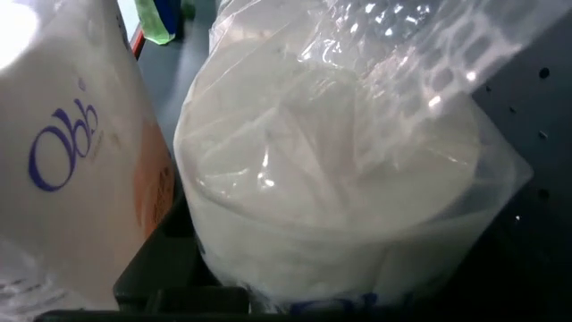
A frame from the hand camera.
range offset the spot at (x=184, y=55) behind the spot at (x=81, y=159): 304 mm
estimated 3D distance, the spot at (x=539, y=200) to the spot at (x=184, y=55): 415 mm
farther of the spot at (x=539, y=200) and the spot at (x=96, y=25): the spot at (x=539, y=200)
